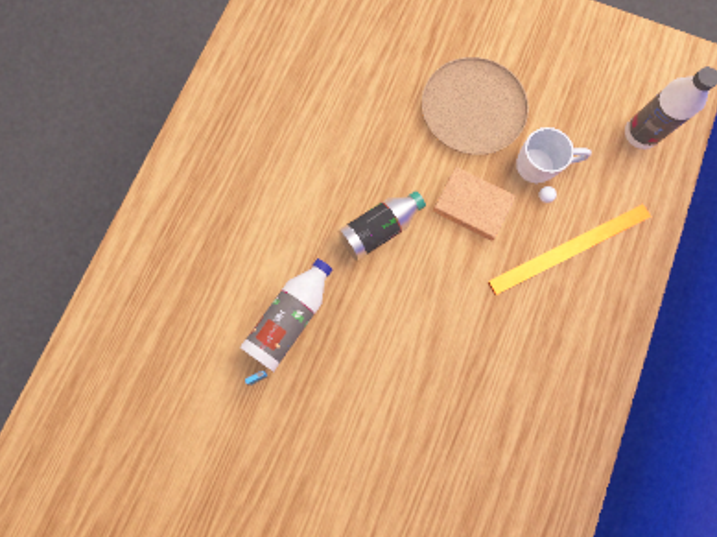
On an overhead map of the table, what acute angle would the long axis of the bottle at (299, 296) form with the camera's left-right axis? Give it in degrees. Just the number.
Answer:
56
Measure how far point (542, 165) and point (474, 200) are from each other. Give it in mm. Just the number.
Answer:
138
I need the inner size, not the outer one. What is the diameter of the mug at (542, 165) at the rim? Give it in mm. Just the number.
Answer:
68
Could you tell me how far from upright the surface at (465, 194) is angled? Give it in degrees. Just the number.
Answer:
90
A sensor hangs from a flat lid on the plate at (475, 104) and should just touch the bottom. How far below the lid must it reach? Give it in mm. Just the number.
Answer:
13
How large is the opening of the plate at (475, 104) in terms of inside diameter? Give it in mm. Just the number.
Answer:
171
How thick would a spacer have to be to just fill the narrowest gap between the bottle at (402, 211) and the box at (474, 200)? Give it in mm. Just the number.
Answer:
16
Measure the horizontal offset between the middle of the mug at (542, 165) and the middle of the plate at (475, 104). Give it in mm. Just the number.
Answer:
139
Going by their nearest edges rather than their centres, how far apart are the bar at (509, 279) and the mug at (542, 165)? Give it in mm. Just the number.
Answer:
100
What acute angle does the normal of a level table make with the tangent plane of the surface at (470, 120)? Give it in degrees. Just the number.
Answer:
90
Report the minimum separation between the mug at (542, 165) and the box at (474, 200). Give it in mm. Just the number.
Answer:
38
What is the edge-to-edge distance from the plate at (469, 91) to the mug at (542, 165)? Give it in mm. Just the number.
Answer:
18
